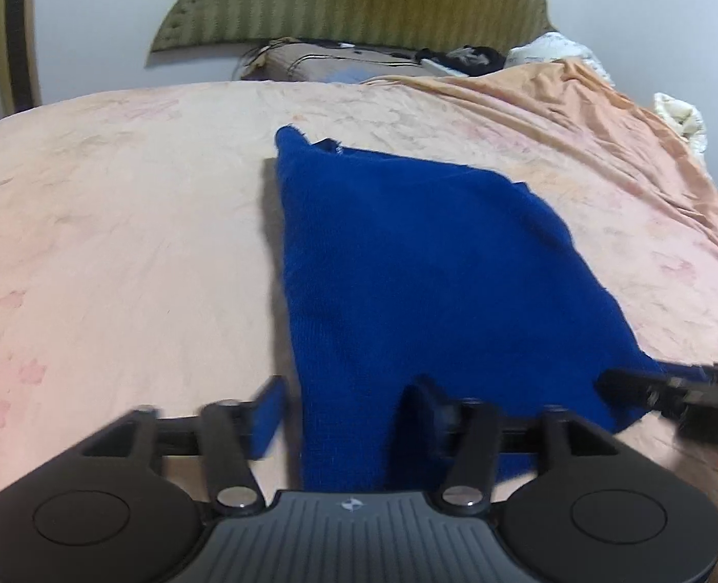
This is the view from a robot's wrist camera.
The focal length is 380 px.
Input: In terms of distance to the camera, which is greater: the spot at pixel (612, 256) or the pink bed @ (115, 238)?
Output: the spot at pixel (612, 256)
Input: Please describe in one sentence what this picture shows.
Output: A black gripper is positioned in front of a folded blue cloth item lying on a pale pink, faintly patterned sheet, with a rumpled peach cloth and assorted items in the background.
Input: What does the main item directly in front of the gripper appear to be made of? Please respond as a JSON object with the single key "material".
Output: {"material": "fabric"}
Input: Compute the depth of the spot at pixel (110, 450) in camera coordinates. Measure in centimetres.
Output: approx. 7.2 centimetres
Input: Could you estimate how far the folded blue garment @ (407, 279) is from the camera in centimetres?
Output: approx. 18.4 centimetres
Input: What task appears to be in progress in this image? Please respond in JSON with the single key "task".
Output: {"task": "folding or handling a blue cloth item"}
